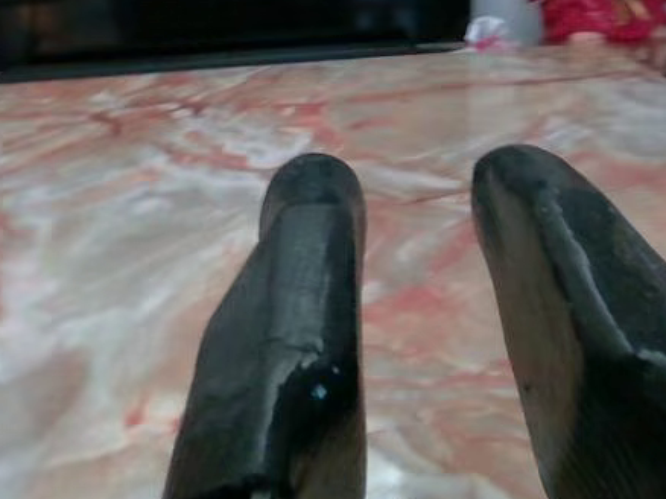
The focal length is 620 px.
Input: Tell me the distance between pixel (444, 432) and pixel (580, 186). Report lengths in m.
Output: About 0.196 meters, straight-line.
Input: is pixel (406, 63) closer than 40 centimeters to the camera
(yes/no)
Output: no
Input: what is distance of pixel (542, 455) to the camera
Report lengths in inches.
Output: Maybe 3.2 inches.
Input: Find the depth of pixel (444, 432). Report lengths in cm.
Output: The camera is 25.8 centimeters from pixel (444, 432).
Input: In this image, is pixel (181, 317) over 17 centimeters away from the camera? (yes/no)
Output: yes
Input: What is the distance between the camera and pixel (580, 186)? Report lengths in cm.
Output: It's about 8.0 centimeters away.
